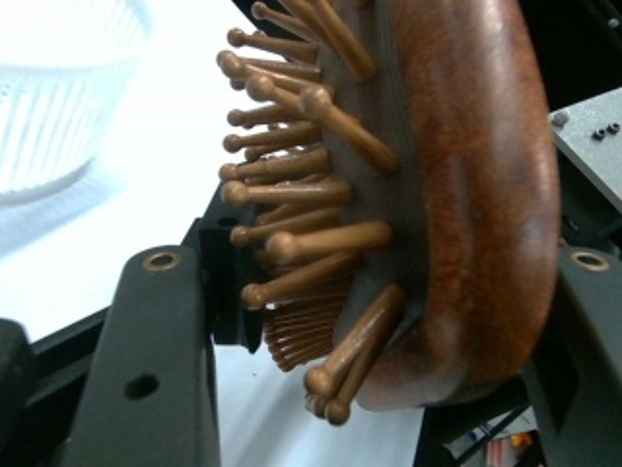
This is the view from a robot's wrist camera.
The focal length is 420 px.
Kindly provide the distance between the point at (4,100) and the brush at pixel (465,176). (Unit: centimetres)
approx. 18.7 centimeters
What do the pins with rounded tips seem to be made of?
Wood
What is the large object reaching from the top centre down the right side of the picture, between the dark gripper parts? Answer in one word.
Hairbrush
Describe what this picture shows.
A reddish-brown wooden hairbrush with rounded pins is seen close up between dark gripper fingers, with a pale ribbed container on a bright white surface at the upper left.
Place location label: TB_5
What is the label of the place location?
TB_5
